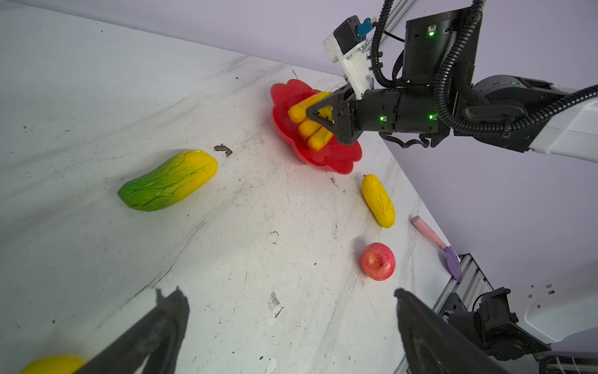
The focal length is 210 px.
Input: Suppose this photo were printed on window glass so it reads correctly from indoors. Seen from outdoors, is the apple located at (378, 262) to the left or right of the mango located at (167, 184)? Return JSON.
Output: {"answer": "left"}
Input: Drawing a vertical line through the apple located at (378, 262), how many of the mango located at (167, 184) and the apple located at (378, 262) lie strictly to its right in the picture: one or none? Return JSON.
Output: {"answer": "none"}
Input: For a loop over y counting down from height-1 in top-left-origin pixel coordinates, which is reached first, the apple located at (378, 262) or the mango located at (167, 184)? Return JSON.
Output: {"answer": "the apple"}
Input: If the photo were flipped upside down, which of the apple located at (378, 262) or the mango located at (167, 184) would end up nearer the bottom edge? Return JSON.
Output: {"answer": "the mango"}
